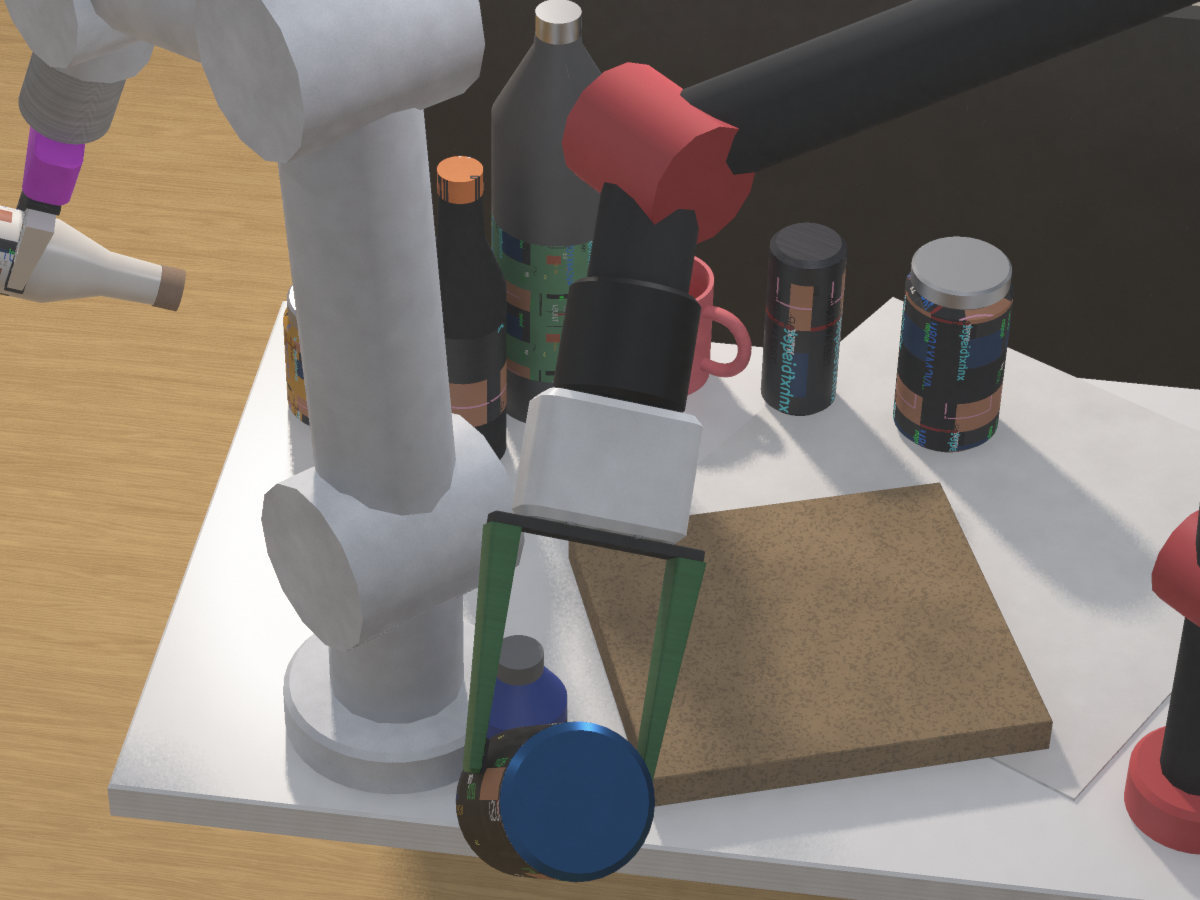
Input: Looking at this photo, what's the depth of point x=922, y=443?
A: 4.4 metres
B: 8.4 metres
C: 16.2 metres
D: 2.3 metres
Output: D: 2.3 metres
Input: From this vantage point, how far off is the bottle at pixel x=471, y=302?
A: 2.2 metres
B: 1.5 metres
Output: A: 2.2 metres
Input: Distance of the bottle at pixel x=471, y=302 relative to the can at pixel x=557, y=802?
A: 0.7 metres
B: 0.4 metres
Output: A: 0.7 metres
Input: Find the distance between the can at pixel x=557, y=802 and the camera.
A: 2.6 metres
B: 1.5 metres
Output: B: 1.5 metres
